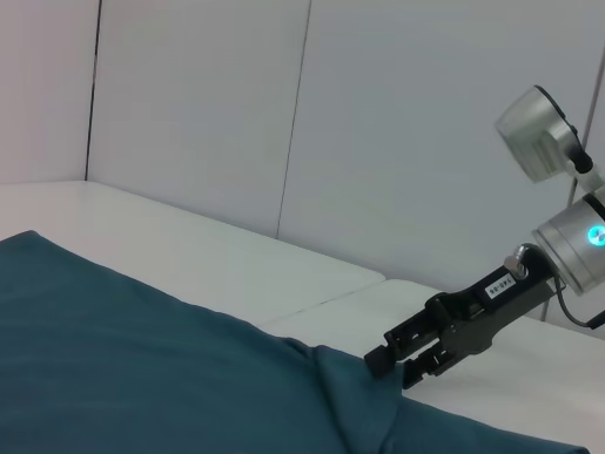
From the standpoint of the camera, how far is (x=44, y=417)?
46.5 centimetres

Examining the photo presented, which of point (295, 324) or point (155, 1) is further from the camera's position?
point (155, 1)

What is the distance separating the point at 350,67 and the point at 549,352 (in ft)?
1.477

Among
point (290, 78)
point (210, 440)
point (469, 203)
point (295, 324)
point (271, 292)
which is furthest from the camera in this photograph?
point (290, 78)

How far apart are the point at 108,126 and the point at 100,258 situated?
438 mm

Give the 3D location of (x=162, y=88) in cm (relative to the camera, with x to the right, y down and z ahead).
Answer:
(-21.9, -21.8, 112.9)

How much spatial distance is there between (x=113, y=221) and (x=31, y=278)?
29.1 cm

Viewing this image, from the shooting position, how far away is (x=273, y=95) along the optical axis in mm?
1029

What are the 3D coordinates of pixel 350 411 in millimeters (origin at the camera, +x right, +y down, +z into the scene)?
(36, 138, 536)

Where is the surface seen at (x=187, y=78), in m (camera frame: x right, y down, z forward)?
(-0.177, -0.230, 1.103)

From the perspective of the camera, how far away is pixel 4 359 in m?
0.537

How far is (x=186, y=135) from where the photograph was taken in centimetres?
111.8

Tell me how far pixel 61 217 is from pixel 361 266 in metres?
0.410

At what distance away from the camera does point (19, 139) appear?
3.622ft

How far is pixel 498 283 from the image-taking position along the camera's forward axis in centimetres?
55.2

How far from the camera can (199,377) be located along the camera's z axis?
555mm

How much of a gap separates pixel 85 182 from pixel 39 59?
21.6 centimetres

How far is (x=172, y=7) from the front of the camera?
3.613 feet

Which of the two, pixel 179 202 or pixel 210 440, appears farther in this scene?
pixel 179 202

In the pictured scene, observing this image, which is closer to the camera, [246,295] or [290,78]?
[246,295]

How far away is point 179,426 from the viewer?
479 millimetres

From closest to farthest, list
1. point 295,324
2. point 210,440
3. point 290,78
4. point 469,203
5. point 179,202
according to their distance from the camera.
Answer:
point 210,440 → point 295,324 → point 469,203 → point 290,78 → point 179,202

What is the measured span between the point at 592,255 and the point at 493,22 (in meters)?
0.430
